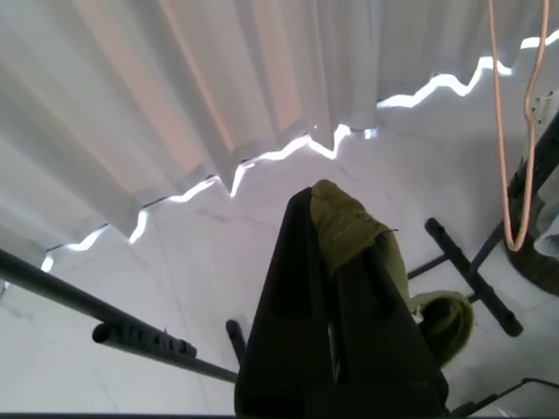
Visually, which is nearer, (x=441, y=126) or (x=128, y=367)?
(x=128, y=367)

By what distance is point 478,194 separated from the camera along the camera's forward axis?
1.25m

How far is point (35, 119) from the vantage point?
0.97 m

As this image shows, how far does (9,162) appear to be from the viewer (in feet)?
3.32

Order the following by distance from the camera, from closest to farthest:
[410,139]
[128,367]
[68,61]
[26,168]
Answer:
[68,61] → [26,168] → [128,367] → [410,139]

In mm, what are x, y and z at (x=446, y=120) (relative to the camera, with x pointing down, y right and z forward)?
(-336, 632, 1418)

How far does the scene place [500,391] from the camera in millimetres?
967

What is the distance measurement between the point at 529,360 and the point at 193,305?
3.206 feet

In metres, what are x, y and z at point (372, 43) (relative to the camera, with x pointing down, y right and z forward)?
(-0.489, 0.275, 1.113)

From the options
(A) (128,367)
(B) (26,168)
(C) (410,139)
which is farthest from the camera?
(C) (410,139)

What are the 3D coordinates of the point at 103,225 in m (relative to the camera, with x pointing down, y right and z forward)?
(0.058, -0.648, 1.408)

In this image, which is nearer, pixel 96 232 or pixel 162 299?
pixel 162 299

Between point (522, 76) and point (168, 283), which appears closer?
point (168, 283)

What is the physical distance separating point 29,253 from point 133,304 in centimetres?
43.1

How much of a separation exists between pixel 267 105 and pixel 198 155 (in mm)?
292

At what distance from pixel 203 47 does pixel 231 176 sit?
49.7cm

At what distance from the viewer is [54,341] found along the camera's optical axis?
4.138ft

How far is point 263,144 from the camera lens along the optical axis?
141.6 centimetres

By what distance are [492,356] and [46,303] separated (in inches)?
56.12

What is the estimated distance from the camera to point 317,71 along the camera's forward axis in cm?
113.5

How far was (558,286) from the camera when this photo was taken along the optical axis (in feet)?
3.31

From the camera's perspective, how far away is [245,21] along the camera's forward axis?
0.98 m

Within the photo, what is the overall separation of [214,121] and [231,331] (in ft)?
2.15
